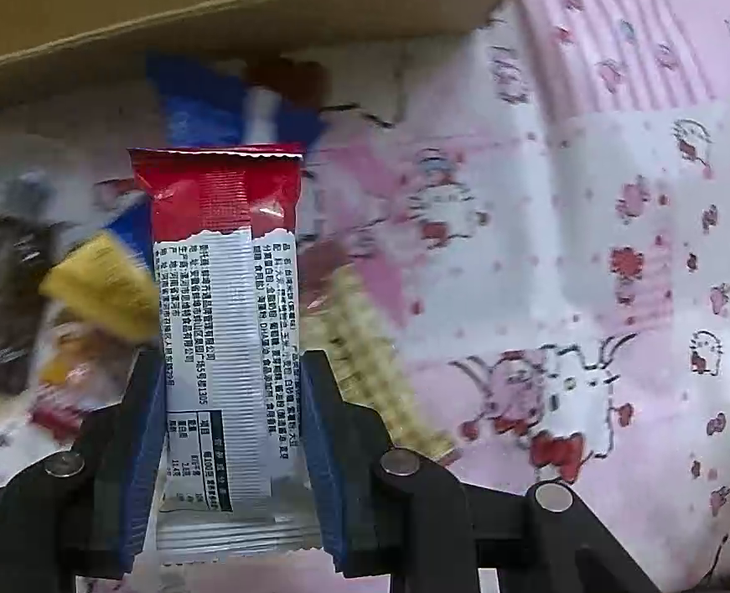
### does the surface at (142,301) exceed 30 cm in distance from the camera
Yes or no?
no

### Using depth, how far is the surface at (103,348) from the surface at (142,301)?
4.3 cm

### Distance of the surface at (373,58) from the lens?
20.4 cm

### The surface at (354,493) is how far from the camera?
7.7 cm

